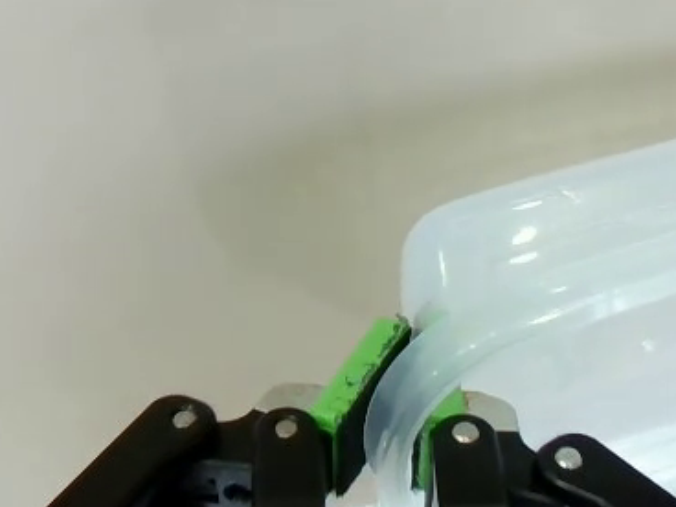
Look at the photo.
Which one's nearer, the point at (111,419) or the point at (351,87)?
point at (351,87)

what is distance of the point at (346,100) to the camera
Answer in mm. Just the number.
301

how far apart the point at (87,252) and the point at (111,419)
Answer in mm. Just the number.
110

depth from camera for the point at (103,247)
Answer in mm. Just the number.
331

